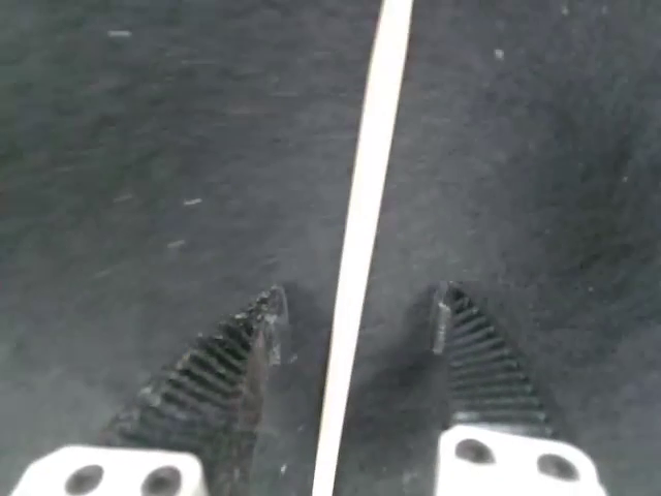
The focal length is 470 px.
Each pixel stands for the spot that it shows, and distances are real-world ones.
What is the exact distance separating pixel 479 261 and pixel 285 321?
0.178ft

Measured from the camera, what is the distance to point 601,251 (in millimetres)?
127

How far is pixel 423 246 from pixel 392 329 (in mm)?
25

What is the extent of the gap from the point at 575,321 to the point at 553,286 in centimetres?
1.4

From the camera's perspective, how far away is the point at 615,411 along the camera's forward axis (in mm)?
146

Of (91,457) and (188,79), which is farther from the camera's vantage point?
(188,79)

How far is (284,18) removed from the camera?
10.4 cm

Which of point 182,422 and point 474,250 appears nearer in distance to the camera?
point 182,422

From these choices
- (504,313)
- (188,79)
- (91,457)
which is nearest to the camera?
(91,457)

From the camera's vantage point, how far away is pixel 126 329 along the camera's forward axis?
12.6 cm

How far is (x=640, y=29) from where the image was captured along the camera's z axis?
0.11 meters

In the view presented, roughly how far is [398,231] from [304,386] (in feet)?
0.17

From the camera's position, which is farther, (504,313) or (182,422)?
(504,313)

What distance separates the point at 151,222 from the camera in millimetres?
117

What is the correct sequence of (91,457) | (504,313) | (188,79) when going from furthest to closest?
(504,313)
(188,79)
(91,457)

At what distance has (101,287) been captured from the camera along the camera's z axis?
0.12 meters

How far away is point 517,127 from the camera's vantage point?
0.377 feet

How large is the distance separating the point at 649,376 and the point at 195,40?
158 millimetres

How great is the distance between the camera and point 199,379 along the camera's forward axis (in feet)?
0.30

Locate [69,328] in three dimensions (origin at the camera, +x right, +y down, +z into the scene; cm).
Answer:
(-6.7, 2.3, 12.4)

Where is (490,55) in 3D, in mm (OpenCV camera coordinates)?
(38, -43, 109)

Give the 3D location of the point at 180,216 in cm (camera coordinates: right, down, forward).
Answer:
(-3.6, -0.6, 11.7)

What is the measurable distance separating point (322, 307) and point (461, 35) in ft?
0.25
